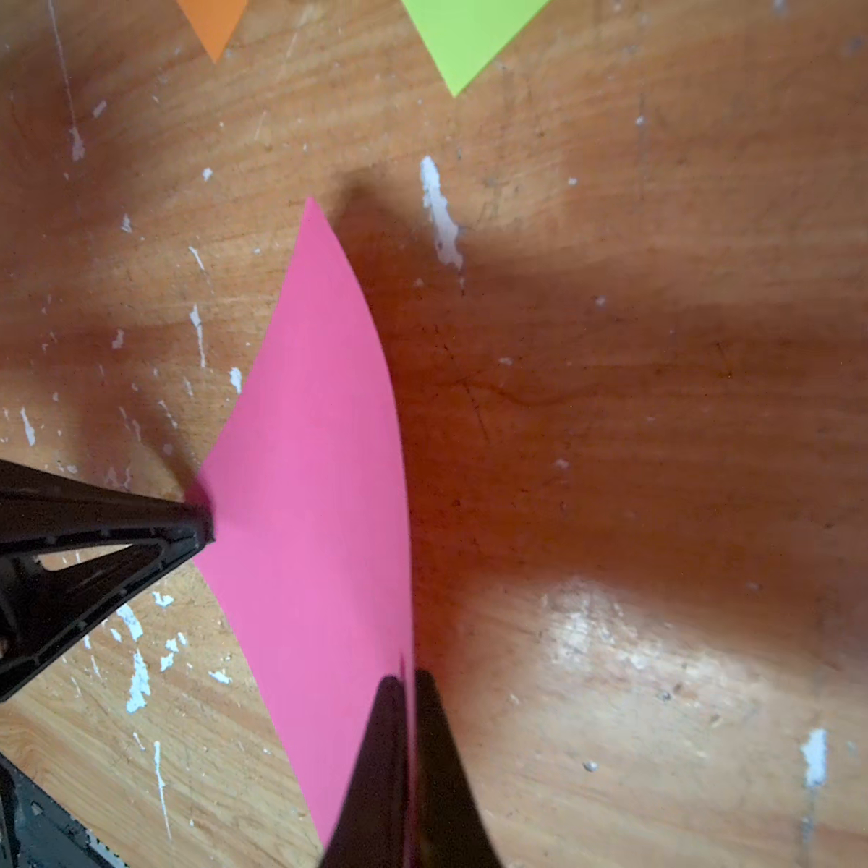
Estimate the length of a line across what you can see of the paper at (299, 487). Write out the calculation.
Real size ~ 18.9 cm
Edge pixels: (290, 262), (313, 818)
Size in pixels = sqrt((313 - 290)**2 + (818 - 262)**2) = 556 px
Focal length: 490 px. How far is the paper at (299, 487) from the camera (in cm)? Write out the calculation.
Depth = focal length * real size / size in pixels = 490 * 18.9 / 556 = 16.7 cm
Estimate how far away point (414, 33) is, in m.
0.123
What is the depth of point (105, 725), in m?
0.263
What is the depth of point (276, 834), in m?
0.199
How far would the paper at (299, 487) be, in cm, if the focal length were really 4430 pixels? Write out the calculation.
Depth = focal length * real size / size in pixels = 4430 * 18.9 / 556 = 150.6 cm
